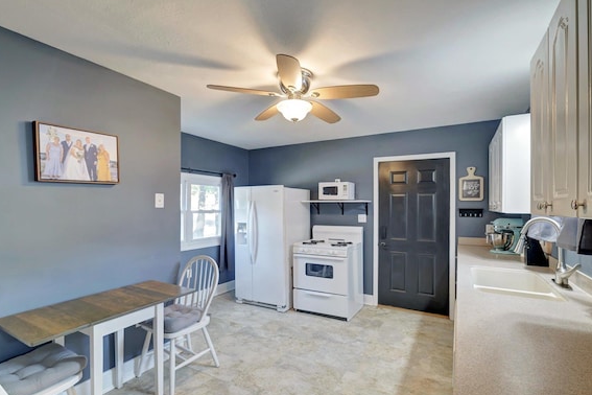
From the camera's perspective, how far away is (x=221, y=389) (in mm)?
2121

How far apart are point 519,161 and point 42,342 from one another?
3.31 m

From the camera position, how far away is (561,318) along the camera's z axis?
1.19 m

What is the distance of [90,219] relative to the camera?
2.10 m

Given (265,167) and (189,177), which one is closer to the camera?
(189,177)

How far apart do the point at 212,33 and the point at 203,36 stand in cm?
7

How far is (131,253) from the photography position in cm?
233

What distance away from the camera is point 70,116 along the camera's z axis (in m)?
2.02

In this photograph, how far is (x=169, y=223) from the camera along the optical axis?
2.64 metres

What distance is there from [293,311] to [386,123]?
2.65 m

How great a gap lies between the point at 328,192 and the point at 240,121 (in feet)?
4.78

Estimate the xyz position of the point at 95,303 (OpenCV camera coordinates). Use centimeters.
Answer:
(-129, 69, 188)

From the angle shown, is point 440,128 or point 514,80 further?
point 440,128

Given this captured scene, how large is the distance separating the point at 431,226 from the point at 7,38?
13.1 ft

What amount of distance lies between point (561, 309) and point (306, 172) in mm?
3480

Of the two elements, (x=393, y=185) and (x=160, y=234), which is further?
(x=393, y=185)

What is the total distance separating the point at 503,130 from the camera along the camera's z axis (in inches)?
90.4

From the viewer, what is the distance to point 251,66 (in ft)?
6.74

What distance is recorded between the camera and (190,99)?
2.75m

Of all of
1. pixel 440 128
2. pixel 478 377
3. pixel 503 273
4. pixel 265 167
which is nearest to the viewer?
pixel 478 377

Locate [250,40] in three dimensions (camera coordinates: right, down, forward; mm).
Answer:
(-268, -936, 1747)

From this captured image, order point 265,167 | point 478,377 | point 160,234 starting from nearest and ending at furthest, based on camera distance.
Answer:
point 478,377 → point 160,234 → point 265,167

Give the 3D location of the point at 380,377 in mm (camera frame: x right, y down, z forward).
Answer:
(685, 1449, 2202)
